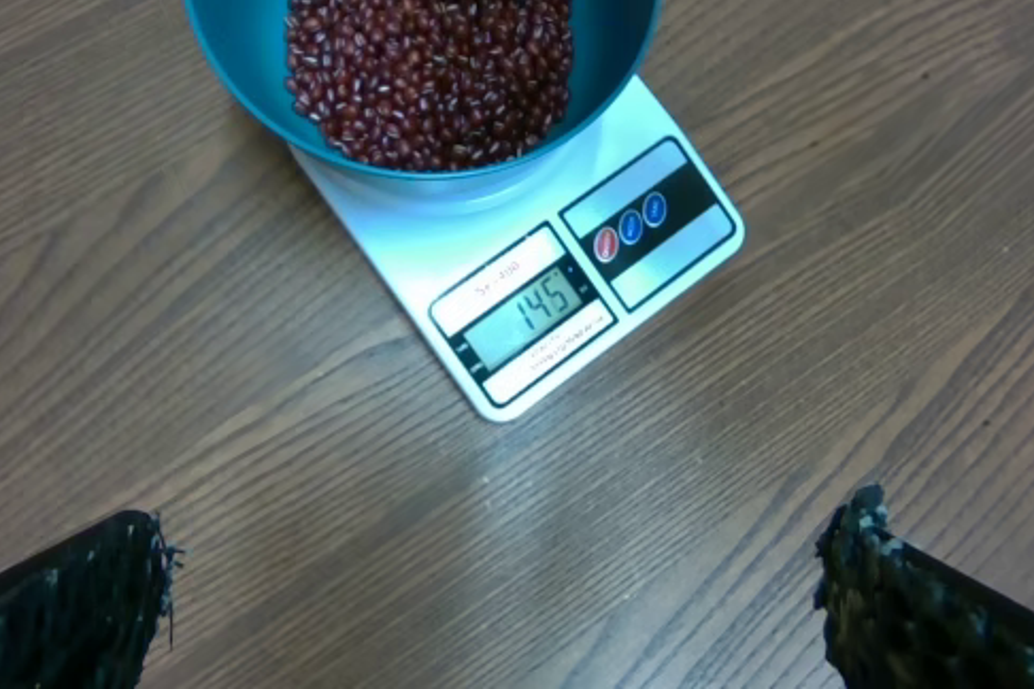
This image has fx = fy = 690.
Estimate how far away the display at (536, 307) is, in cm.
30.9
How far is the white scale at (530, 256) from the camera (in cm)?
31.8
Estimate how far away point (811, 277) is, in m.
0.34
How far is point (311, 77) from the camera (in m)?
0.28
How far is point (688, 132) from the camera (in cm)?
34.4
